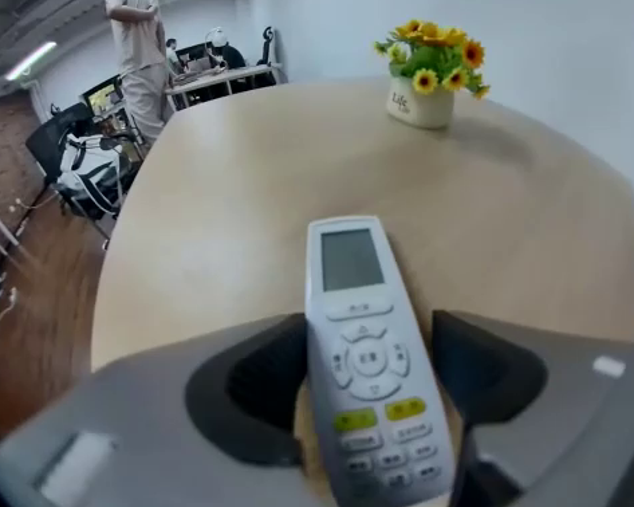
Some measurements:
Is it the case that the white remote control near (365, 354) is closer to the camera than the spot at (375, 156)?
Yes.
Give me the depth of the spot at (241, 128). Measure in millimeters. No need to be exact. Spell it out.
Three hundred thirteen millimetres.
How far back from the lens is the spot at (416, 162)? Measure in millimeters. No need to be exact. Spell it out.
One hundred eighty-four millimetres.
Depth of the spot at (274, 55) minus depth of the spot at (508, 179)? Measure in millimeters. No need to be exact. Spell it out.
One thousand eight hundred forty-one millimetres.
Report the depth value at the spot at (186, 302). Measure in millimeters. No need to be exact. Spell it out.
One hundred twenty-six millimetres.
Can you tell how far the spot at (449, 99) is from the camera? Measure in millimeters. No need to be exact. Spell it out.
Two hundred twenty-one millimetres.
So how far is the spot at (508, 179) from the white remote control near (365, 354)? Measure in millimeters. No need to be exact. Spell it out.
Two hundred thirty-two millimetres.
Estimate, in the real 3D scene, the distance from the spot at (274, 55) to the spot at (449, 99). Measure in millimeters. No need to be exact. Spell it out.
Three thousand one hundred ten millimetres.
